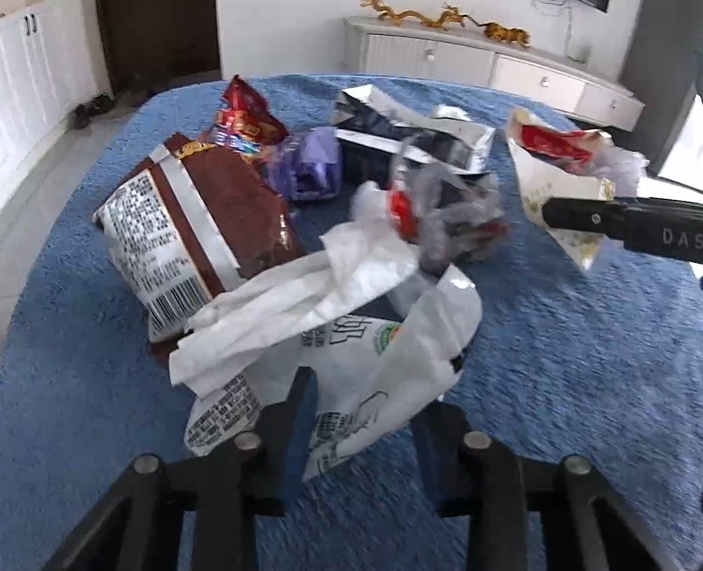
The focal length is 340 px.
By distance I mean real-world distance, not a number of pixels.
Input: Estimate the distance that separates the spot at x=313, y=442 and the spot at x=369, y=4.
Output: That's roughly 159.0 centimeters.
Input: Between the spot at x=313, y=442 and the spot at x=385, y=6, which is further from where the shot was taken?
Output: My answer is the spot at x=385, y=6.
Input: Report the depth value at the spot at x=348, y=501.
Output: Looks like 11.8 centimeters.
